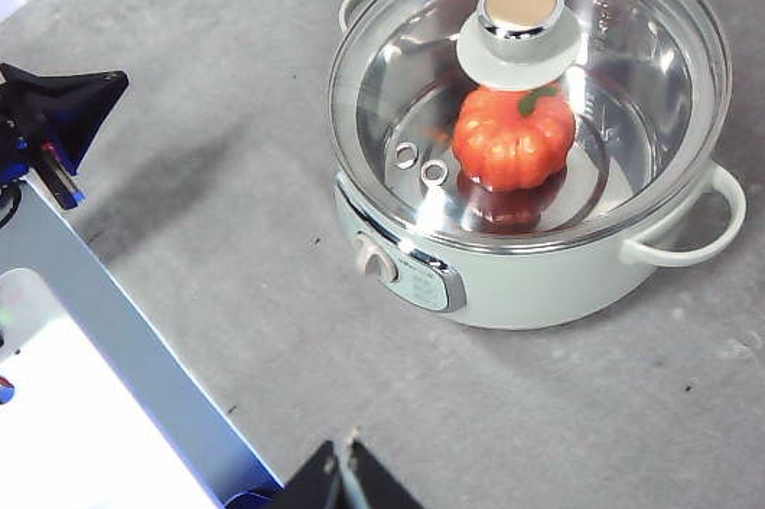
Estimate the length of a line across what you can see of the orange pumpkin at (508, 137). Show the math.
Real span ~ 7.8 cm
Endpoints: (453, 140), (573, 135)
Span in pixels = sqrt((573 - 453)**2 + (140 - 135)**2) = 120 px
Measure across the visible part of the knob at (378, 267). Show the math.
Real span ~ 3.7 cm
Endpoints: (353, 243), (392, 281)
Span in pixels = sqrt((392 - 353)**2 + (281 - 243)**2) = 54 px
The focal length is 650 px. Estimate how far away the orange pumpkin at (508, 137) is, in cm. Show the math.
Depth = focal length * real span / span in pixels = 650 * 7.8 / 120 = 42.2 cm
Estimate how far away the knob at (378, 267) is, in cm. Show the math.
Depth = focal length * real span / span in pixels = 650 * 3.7 / 54 = 44.5 cm
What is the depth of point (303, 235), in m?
0.556
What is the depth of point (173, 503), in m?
0.486
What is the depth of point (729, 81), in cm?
37.2
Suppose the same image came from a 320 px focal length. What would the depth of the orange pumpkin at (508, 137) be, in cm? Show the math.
Depth = focal length * real span / span in pixels = 320 * 7.8 / 120 = 20.8 cm
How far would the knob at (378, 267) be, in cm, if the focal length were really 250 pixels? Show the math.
Depth = focal length * real span / span in pixels = 250 * 3.7 / 54 = 17.1 cm
